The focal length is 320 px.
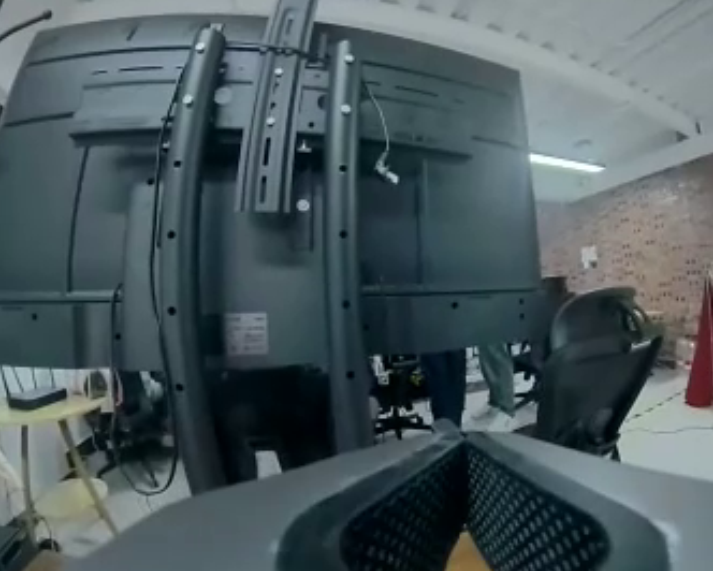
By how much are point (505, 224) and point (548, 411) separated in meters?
0.417

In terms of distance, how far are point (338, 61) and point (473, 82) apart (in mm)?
314

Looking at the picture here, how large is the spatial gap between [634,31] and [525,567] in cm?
267.2

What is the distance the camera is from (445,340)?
0.518m

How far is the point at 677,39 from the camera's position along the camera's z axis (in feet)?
3.678

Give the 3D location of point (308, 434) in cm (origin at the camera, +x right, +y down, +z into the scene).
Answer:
(-14.9, 40.9, 89.1)

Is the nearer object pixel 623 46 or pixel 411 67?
pixel 411 67

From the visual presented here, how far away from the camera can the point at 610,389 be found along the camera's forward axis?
620 millimetres

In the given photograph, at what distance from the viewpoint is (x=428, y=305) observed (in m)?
0.522

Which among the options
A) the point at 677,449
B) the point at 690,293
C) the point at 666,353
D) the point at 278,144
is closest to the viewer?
the point at 278,144

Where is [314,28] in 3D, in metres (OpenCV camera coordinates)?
(-0.111, -0.478, 0.543)

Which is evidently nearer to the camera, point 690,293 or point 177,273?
point 177,273

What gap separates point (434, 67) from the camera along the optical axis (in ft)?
1.833

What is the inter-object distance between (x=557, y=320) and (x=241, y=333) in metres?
0.622

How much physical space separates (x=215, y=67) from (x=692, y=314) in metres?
3.912

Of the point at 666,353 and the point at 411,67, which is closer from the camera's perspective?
the point at 411,67

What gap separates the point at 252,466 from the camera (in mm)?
866

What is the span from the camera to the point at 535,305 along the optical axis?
0.561m

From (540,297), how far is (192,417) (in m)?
0.598

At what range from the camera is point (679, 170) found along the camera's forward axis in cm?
211.0

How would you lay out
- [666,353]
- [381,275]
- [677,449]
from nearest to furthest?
[381,275] < [677,449] < [666,353]

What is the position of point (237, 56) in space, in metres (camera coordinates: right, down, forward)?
(-0.199, -0.333, 0.444)

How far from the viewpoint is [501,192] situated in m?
0.569
